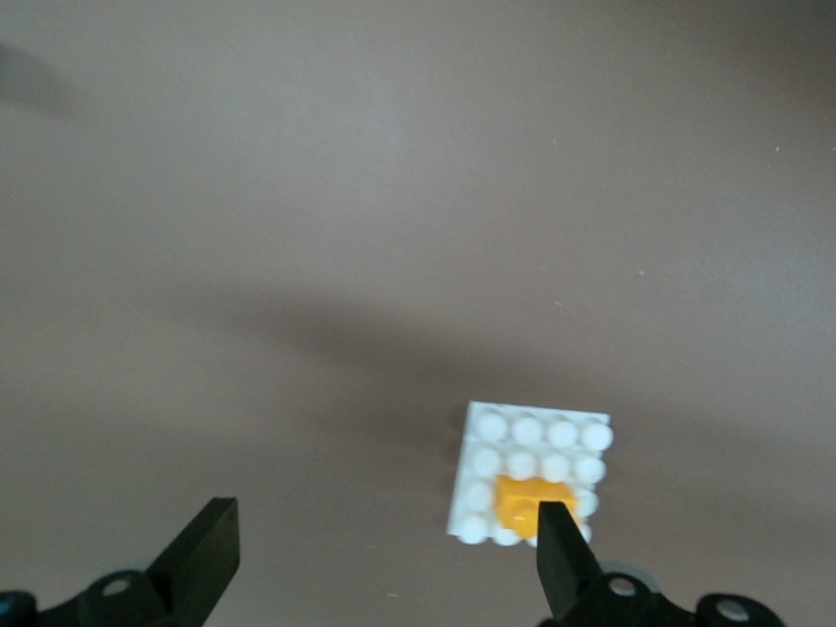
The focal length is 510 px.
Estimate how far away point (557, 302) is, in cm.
43.2
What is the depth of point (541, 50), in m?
0.39
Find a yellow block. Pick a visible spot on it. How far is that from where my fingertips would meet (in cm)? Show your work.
Where the fingertips would meet: at (390, 510), depth ≈ 16.4 cm
Yellow block: at (517, 499), depth ≈ 43.5 cm
Forward = object depth - fingertip depth = 43.5 - 16.4 = 27.1 cm
Right of the fingertips ≈ 9.3 cm
Down from the fingertips ≈ 9.3 cm
Straight-line distance = √(forward² + right² + down²) = √(27.1² + 9.3² + 9.3²) = 30.1 cm
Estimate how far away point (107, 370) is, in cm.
39.7
